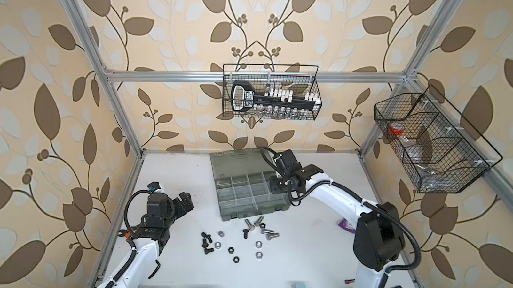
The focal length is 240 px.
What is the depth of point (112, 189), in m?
1.034
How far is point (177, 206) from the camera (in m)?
0.777
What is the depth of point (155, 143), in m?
1.225
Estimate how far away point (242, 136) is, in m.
1.187
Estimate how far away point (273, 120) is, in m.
1.125
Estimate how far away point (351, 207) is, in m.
0.536
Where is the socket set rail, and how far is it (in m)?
(270, 103), 0.858 m
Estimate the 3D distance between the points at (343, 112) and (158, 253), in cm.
96.5
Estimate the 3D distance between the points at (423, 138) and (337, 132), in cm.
38.2
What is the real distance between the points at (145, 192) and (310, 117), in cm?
65.5
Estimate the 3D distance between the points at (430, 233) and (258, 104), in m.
0.773
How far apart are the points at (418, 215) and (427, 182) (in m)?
0.311
